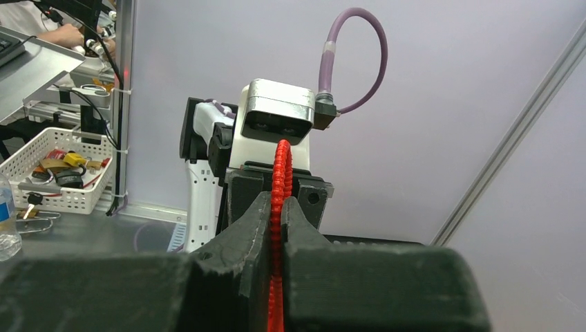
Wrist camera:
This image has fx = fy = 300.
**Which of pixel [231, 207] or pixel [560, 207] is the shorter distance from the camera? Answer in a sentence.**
The nearer one is pixel [231, 207].

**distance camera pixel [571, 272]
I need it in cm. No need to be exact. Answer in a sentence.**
It's about 65cm away.

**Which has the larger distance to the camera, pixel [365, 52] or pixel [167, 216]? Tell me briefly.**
Pixel [167, 216], by depth.

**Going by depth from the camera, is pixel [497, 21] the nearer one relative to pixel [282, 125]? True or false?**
False

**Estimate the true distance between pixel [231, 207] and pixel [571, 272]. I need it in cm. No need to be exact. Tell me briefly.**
Looks like 83cm.

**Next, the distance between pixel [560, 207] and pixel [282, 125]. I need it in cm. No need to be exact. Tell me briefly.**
Roughly 83cm.

